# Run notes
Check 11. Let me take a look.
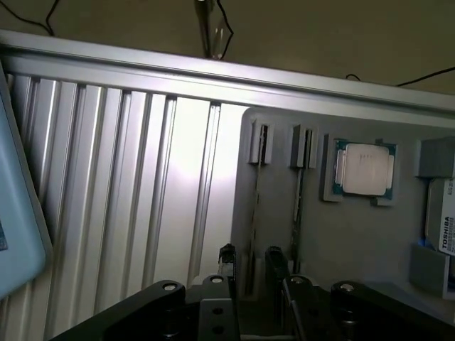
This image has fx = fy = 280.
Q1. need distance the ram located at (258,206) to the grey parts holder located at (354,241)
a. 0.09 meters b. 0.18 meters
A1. a

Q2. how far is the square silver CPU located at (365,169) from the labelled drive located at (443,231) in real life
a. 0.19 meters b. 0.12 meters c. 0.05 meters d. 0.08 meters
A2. d

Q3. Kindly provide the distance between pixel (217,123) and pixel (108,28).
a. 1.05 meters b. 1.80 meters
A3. a

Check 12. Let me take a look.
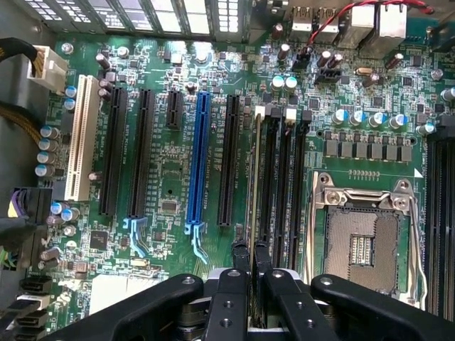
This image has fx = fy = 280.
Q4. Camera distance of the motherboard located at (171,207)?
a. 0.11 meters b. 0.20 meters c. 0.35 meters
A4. b

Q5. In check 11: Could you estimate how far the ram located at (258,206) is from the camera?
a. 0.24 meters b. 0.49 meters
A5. a

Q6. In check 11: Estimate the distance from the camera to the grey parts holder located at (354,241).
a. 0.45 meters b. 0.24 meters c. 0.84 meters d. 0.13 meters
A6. b

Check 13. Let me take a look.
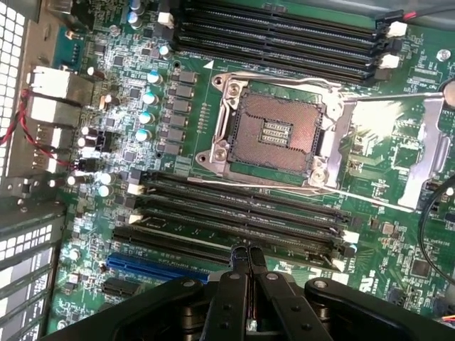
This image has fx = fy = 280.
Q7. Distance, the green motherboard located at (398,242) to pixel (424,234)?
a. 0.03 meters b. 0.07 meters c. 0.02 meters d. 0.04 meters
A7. c

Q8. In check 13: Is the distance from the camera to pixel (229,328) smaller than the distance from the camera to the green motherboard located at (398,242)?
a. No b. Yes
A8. b

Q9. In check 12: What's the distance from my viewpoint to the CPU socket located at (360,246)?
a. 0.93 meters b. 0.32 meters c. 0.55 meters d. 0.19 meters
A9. d

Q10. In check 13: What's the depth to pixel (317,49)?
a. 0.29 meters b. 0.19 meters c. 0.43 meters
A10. b

